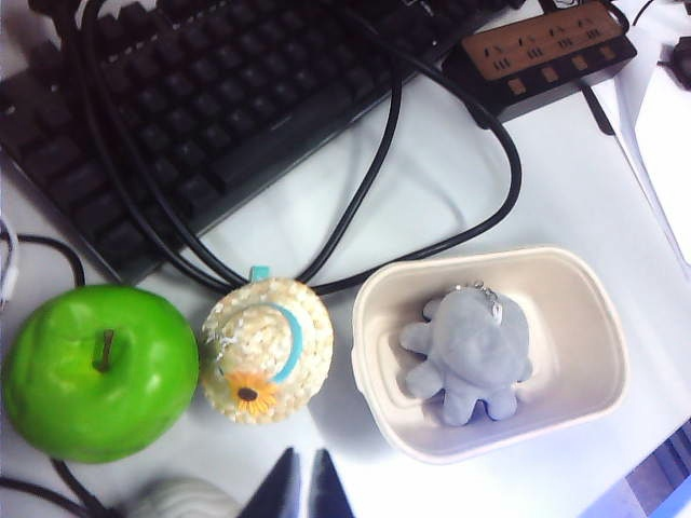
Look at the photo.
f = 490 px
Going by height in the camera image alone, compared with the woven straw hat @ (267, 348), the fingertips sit lower.
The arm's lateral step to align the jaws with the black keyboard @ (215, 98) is 79 millimeters to the left.
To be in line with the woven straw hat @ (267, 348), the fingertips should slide 33 millimeters to the left.
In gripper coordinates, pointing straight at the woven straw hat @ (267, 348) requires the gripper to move down.
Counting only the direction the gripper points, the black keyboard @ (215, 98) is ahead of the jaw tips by 246 millimeters.
